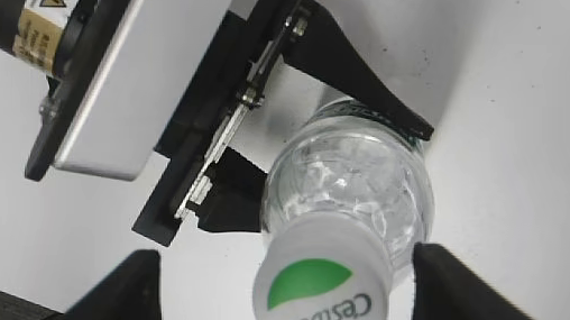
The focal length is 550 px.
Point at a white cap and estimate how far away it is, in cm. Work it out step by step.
Position in the image: (323, 283)
Edge pixels: (256, 279), (387, 299)
Span in the image = sqrt((387 - 256)^2 + (299 - 279)^2) = 133 px
True span: about 2.9 cm
Distance from the camera = focal length * true span / span in the image = 550 * 2.9 / 133 = 12.0 cm
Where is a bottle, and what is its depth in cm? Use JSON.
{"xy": [348, 202], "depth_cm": 15.8}
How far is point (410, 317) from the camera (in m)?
0.312
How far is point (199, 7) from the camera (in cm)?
13.7
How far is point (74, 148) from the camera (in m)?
0.144
